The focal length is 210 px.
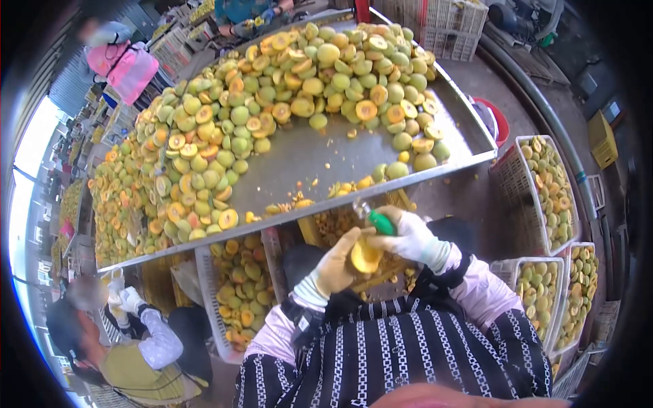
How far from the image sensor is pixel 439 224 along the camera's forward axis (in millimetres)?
873

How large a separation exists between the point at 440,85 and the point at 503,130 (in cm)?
40.4

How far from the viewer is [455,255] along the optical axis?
280 millimetres

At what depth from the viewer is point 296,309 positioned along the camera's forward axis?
32.4 centimetres

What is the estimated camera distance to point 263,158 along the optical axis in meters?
0.662

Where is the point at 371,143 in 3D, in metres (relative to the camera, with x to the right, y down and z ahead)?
(0.136, -0.177, 0.571)

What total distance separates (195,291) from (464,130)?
4.196ft

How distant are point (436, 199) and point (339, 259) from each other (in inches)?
29.11

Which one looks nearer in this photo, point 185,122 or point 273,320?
point 273,320

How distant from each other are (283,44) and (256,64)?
4.41 inches

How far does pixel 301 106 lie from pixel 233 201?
14.65 inches

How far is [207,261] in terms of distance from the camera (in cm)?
78.2

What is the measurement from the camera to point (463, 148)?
498mm

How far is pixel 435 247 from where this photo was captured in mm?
292

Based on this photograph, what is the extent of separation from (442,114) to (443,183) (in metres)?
0.431

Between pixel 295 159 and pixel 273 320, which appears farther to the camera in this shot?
pixel 295 159

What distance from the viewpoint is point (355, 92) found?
0.544 meters

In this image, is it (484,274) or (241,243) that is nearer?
(484,274)

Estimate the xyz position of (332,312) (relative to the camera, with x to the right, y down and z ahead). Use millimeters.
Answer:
(20, 254, 447)

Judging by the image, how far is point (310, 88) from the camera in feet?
1.825

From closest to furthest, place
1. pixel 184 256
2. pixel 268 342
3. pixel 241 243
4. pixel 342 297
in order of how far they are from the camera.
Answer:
1. pixel 268 342
2. pixel 342 297
3. pixel 241 243
4. pixel 184 256

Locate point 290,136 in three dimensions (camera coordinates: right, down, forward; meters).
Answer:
(-0.111, -0.226, 0.655)

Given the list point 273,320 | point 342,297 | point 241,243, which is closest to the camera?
point 273,320
